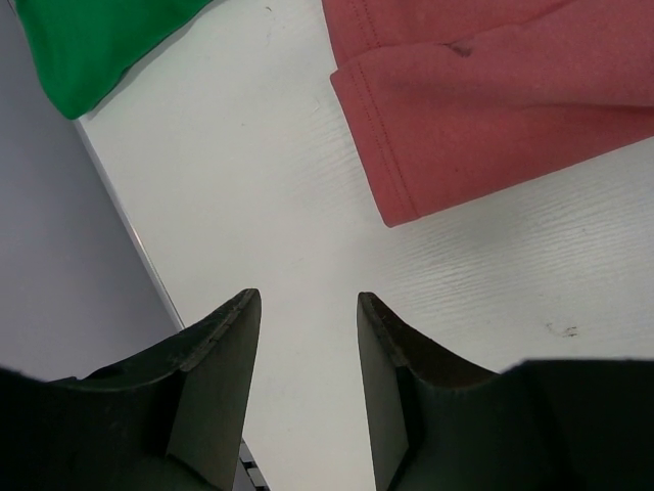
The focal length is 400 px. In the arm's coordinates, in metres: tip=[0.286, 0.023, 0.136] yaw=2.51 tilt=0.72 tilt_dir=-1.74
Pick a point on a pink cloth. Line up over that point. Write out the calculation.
Pink cloth: at (471, 97)
Spot straight below the gripper: (383, 233)
Error right in the picture ~ 0.048 m
Error up in the picture ~ 0.082 m
Picture right, in the arm's axes = (cos(yaw), sin(yaw)) = (cos(2.51), sin(2.51)) = (-0.807, 0.590)
Picture up, in the arm's axes = (-sin(yaw), cos(yaw)) = (-0.590, -0.807)
Move = error right * picture right + error up * picture up = 0.048 * (-0.807, 0.590) + 0.082 * (-0.590, -0.807) = (-0.087, -0.038) m
Target = tip + move = (0.286, 0.023) + (-0.087, -0.038) = (0.199, -0.015) m
Distance to move = sqrt((-0.087)**2 + (-0.038)**2) = 0.095 m
Lined up already (within 0.02 m)? 0.095 >= 0.02, so no
